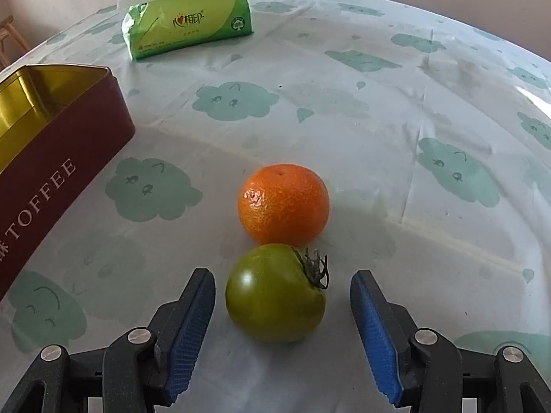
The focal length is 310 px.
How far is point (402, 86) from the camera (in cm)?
23.3
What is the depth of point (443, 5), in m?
0.525
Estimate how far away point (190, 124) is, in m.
0.207
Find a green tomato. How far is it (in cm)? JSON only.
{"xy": [275, 298], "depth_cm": 9.8}
